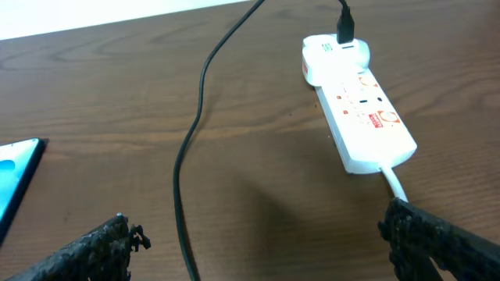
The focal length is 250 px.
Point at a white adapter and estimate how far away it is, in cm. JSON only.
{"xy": [372, 136], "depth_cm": 22.9}
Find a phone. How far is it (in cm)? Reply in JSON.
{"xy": [21, 153], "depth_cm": 30.0}
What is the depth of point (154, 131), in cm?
30.7
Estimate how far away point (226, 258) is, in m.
0.205
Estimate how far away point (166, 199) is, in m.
0.247
